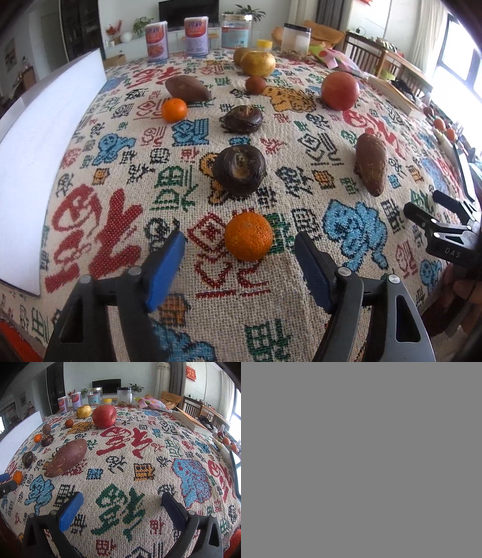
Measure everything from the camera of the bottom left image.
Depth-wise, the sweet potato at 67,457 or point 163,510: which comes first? That would be point 163,510.
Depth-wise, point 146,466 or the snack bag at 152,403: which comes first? That would be point 146,466.
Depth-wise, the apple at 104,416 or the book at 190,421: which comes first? That would be the apple.
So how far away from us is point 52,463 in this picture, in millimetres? 111 millimetres from the camera.
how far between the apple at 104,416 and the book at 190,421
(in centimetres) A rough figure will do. My estimate is 34 centimetres.
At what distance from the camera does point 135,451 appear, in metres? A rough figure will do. Close to 0.17 metres.
